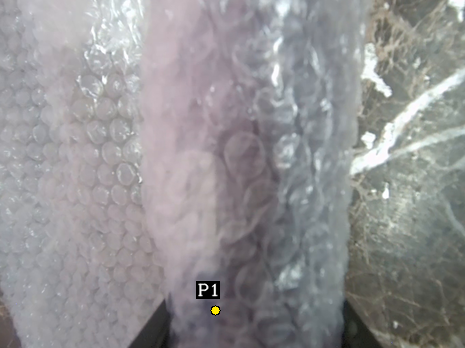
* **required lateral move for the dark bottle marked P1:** left
